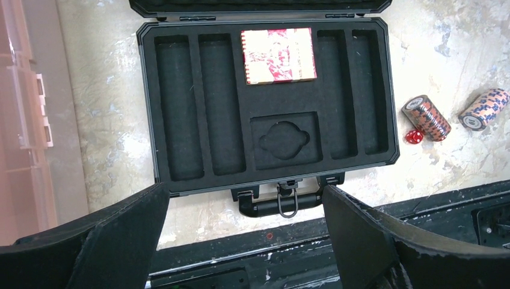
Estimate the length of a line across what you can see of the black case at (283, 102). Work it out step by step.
True size ~ 33.0 cm
Opposite edges: (148, 110), (393, 97)
Size in pixels = sqrt((393 - 148)**2 + (110 - 97)**2) = 245 px
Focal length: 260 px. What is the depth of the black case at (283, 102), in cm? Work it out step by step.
Depth = focal length * true size / size in pixels = 260 * 33.0 / 245 = 35.0 cm
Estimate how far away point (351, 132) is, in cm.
36.5
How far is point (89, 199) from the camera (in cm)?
34.1
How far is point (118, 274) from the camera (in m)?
0.093
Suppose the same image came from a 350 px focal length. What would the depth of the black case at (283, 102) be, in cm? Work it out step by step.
Depth = focal length * true size / size in pixels = 350 * 33.0 / 245 = 47.1 cm
